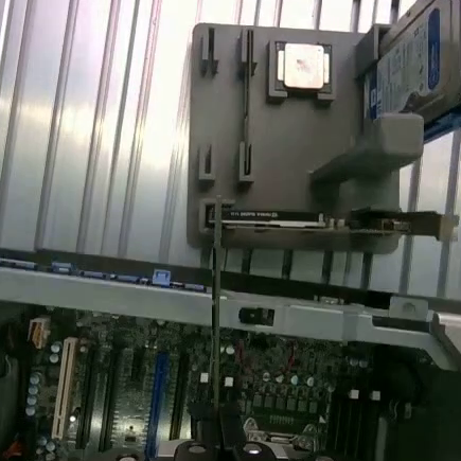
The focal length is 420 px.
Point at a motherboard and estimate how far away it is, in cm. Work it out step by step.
Position in the image: (116, 380)
Endpoints: (23, 396), (372, 368)
Span in pixels = √((372 − 23)² + (396 − 368)²) = 350 px
Real span ≈ 31.8 cm
Depth = focal length × real span / span in pixels = 420 × 31.8 / 350 = 38.2 cm
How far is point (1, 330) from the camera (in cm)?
31.5
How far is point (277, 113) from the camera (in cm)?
40.3
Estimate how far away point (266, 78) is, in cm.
40.3
